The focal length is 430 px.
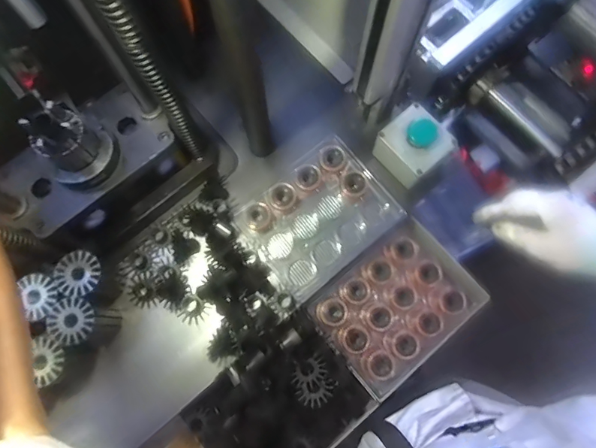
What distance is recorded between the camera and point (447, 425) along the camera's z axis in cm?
47.7

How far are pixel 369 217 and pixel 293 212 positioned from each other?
0.348ft

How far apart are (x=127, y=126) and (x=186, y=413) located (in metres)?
0.373

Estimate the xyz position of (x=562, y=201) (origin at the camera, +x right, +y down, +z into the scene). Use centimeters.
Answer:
(26.8, -2.2, 43.1)

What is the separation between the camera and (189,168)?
1.938ft

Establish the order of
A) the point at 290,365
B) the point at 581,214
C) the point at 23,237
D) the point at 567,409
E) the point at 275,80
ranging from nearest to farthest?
the point at 567,409 < the point at 581,214 < the point at 23,237 < the point at 290,365 < the point at 275,80

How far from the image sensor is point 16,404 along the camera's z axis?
0.789 feet

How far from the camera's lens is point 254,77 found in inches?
17.67

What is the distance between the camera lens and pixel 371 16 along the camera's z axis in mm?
420

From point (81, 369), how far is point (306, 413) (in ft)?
0.976

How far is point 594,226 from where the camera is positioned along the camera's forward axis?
1.388 ft

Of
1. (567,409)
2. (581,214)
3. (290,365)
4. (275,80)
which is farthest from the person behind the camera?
(275,80)

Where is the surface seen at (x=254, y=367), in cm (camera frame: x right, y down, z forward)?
(-5.3, 17.4, 51.8)

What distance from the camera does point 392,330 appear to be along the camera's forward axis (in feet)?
2.025

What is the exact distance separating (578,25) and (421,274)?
41.1cm

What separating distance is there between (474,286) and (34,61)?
0.682 meters

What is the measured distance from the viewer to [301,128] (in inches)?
27.45

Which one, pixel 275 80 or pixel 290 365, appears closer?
pixel 290 365

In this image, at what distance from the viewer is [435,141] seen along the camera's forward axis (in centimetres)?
55.6

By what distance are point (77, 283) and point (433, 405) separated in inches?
18.23

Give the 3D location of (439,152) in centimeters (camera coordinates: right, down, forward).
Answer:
(18.5, -9.3, 55.7)

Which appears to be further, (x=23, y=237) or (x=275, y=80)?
(x=275, y=80)
